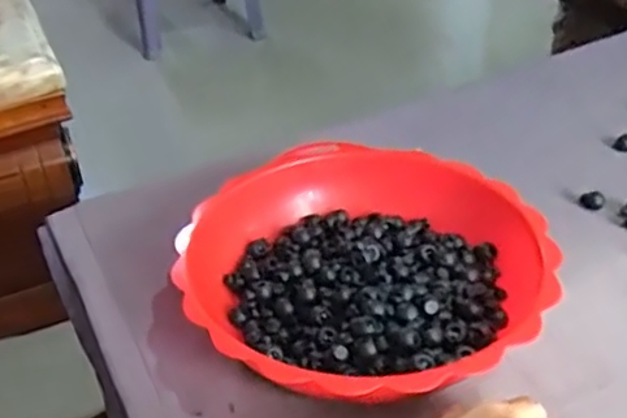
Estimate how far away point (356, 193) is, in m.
0.49
